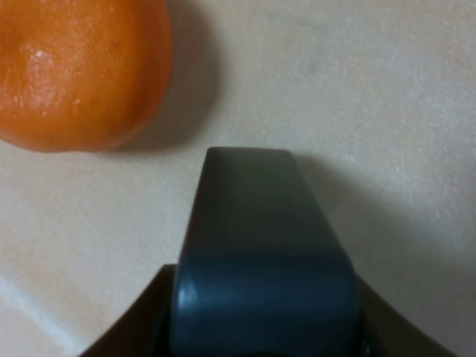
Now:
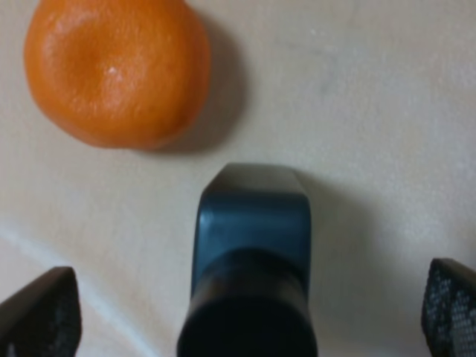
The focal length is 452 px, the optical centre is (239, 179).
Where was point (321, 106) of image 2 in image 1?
[310, 89]
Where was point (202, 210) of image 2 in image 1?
moved
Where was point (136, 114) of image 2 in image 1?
[75, 108]
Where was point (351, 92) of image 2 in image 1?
[345, 71]
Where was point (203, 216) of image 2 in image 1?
moved
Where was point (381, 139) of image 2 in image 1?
[382, 125]
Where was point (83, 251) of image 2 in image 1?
[36, 271]
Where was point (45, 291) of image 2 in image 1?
on the gripper
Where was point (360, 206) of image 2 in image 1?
[360, 205]
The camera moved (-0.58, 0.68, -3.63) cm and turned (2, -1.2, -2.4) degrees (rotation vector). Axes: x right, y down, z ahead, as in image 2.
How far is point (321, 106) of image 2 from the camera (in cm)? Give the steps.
In image 1: (310, 89)
Lens distortion: small
Without the rotation = (310, 89) rotated by (-2, 1.2, 2.4) degrees = (323, 108)
Parallax in x = 323 - 321 = 2 px, too small to triangulate
Depth by eye ~ 22.2 cm
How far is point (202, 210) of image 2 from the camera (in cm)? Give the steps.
In image 1: it moved, so can't triangulate
Depth by eye ~ 13.5 cm
